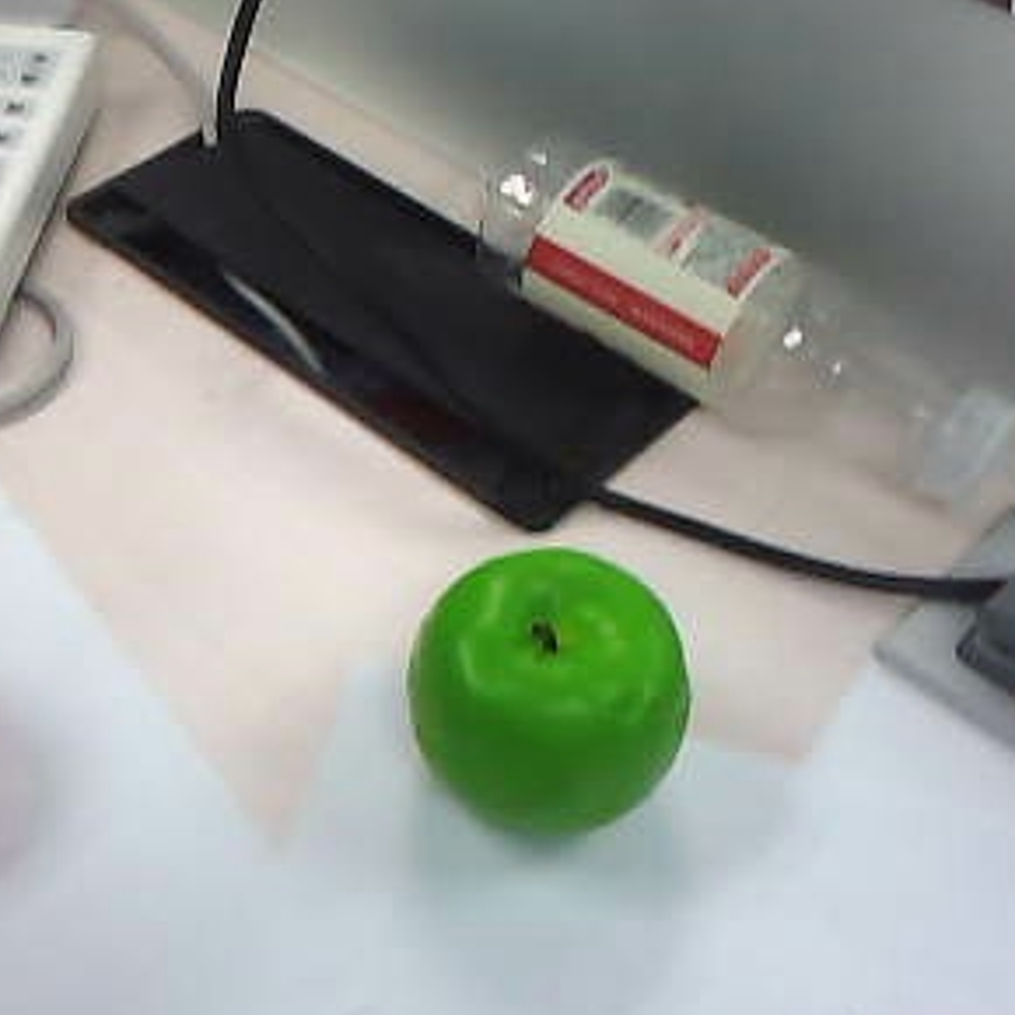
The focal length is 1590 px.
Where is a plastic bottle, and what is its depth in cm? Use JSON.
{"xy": [673, 285], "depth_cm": 57.0}
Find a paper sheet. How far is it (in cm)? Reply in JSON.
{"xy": [82, 953], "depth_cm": 45.2}
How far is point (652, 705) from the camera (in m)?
0.44
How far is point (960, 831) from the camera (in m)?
0.48
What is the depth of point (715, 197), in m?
0.62
